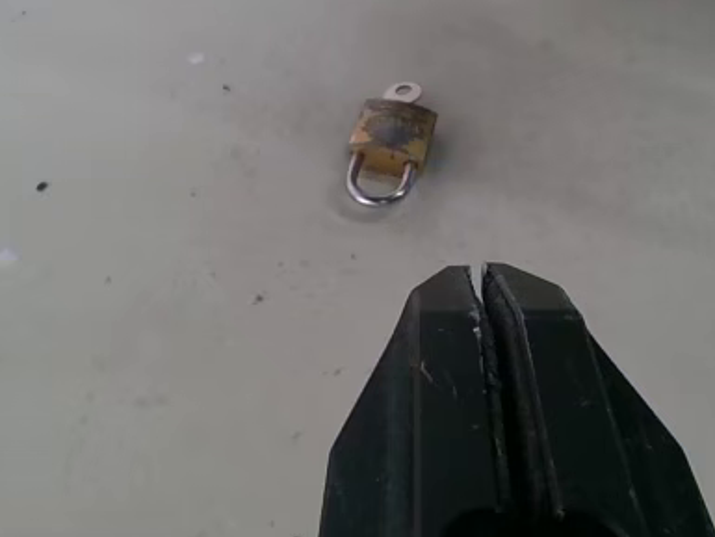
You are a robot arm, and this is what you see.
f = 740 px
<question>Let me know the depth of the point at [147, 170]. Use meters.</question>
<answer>0.217 meters</answer>
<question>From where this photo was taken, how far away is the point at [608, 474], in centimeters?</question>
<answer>6.1 centimeters</answer>
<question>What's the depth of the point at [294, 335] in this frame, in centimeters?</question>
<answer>18.5 centimeters</answer>
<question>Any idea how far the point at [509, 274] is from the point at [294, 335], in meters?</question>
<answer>0.106 meters</answer>
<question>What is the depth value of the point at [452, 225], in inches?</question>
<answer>8.2 inches</answer>
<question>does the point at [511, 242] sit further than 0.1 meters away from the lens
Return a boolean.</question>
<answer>true</answer>
